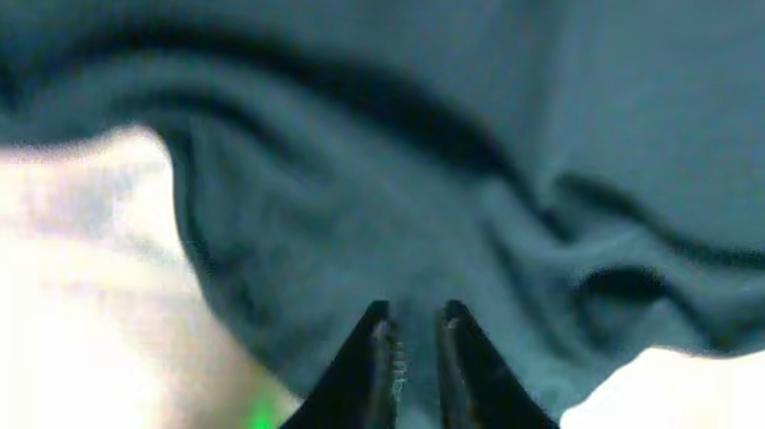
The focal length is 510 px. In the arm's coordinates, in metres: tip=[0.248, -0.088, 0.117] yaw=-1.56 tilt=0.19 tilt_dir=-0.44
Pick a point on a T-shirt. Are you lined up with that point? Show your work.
T-shirt: pixel (521, 87)
Where the gripper would land: (391, 138)
Gap right in the picture ≈ 0.054 m
Gap up in the picture ≈ 0.022 m
Picture right, in the arm's axes = (cos(yaw), sin(yaw)) = (cos(-1.56), sin(-1.56)) = (0.011, -1.000)
Picture up, in the arm's axes = (-sin(yaw), cos(yaw)) = (1.000, 0.011)
Move = gap right * picture right + gap up * picture up = 0.054 * (0.011, -1.000) + 0.022 * (1.000, 0.011) = (0.023, -0.054) m
New position = tip + move = (0.248, -0.088) + (0.023, -0.054) = (0.271, -0.142) m
Distance to move = sqrt(0.023^2 + (-0.054)^2) = 0.059 m
Lined up (within 0.02 m)? 0.059 >= 0.02, so no
